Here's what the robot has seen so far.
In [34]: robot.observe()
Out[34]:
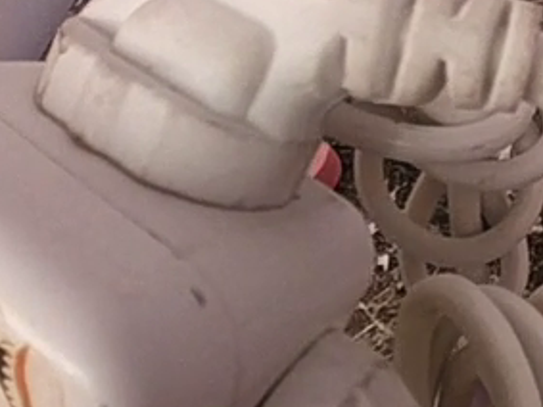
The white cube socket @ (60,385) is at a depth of 48 mm.
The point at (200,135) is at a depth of 65 mm.
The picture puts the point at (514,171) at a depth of 105 mm.
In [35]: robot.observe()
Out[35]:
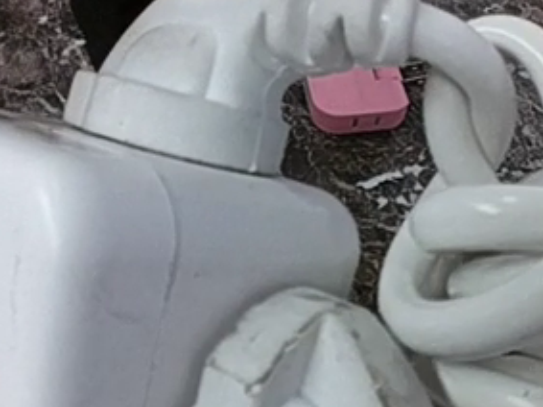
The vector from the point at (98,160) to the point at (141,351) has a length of 21 mm.
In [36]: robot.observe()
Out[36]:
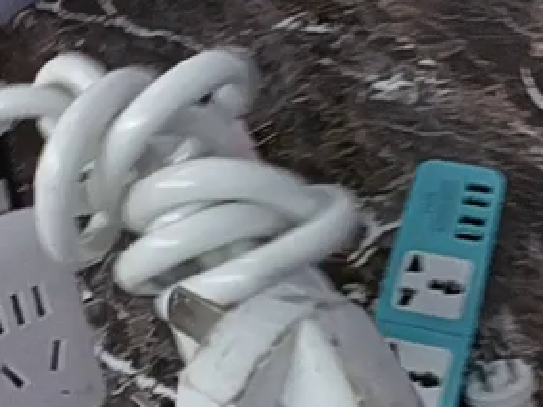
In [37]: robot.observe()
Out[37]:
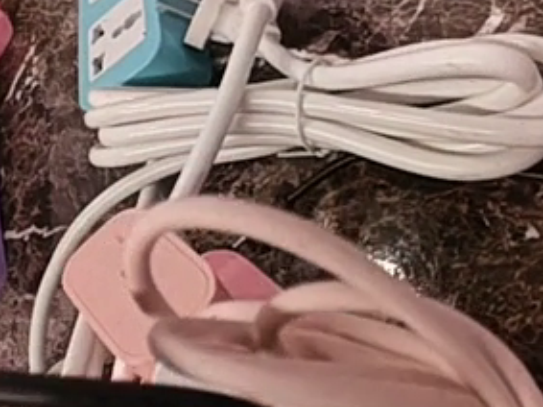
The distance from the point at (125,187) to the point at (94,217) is 21 mm.
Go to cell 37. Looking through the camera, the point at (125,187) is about 241 mm away.
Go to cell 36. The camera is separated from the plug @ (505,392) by 273 mm.
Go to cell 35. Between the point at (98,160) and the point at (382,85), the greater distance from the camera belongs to the point at (382,85).
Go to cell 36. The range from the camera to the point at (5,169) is 176 mm.
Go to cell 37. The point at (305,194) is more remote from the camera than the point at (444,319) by 150 mm.
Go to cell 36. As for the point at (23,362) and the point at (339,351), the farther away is the point at (23,362).
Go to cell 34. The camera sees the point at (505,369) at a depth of 95 mm.
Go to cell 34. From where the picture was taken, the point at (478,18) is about 63 mm away.
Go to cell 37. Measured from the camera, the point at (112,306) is 142 mm away.
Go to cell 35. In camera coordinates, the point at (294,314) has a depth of 79 mm.
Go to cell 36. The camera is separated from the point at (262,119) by 451 mm.
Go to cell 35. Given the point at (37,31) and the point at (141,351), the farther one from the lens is the point at (37,31).
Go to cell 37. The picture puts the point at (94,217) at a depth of 250 mm.
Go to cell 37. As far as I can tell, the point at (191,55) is 252 mm from the camera.
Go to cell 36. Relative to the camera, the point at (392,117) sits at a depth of 425 mm.
